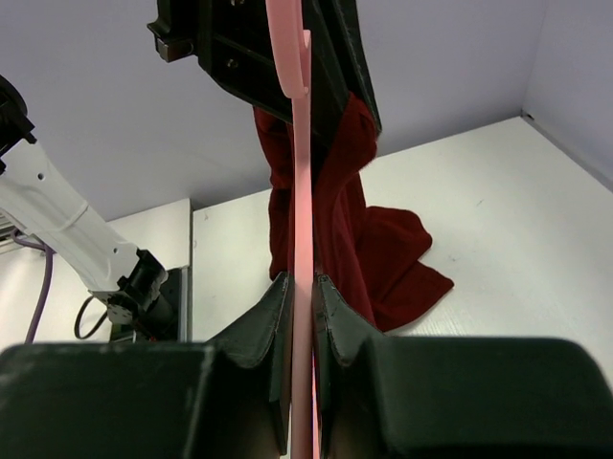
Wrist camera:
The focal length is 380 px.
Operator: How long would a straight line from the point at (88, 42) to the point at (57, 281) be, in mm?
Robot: 431 mm
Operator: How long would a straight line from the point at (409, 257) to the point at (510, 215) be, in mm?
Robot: 187 mm
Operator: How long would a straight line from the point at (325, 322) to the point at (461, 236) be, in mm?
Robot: 559 mm
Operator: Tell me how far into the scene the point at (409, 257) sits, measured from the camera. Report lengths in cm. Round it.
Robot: 58 cm
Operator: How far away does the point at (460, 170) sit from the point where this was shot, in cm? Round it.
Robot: 70 cm
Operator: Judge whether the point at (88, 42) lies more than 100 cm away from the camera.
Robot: No
